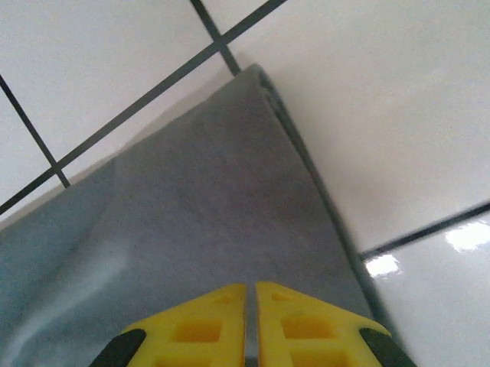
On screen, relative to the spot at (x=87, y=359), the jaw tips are higher.
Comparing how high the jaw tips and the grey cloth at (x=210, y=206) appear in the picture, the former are lower.
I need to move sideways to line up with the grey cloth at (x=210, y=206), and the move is 1.7cm to the left.
